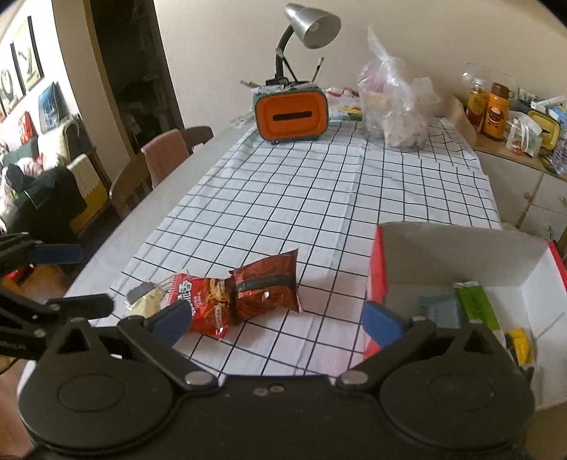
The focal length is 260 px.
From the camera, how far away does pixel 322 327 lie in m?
0.316

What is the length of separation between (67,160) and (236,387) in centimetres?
219.4

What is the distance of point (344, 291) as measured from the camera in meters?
0.350

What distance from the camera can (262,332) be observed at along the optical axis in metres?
0.321

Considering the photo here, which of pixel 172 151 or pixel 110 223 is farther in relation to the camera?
pixel 110 223

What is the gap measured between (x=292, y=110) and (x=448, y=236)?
502 mm

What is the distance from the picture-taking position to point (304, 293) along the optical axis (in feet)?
1.165

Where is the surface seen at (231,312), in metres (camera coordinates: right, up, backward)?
(-0.059, -0.093, -0.325)

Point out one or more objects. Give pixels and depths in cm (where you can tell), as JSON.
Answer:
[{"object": "green packet", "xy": [476, 305], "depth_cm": 26.5}, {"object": "clear plastic bag", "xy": [393, 109]}, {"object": "orange tissue box", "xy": [290, 119], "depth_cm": 62.8}, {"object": "dark red-brown bag", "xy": [266, 286], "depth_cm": 31.5}, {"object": "blue-grey packet", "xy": [439, 308], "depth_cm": 27.8}, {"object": "desk lamp", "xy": [312, 21], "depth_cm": 52.2}]

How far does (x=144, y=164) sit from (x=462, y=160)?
3.079ft

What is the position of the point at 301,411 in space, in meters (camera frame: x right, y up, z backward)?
(0.005, -0.036, -0.047)

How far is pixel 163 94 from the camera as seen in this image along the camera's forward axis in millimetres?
2630

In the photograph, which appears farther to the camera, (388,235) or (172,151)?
(172,151)

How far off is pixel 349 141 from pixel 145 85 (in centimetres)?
317.5

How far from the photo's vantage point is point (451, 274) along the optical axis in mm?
304

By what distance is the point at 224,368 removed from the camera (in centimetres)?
29.0

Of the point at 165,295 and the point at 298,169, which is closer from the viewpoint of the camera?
the point at 165,295

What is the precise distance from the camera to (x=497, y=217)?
0.399 meters
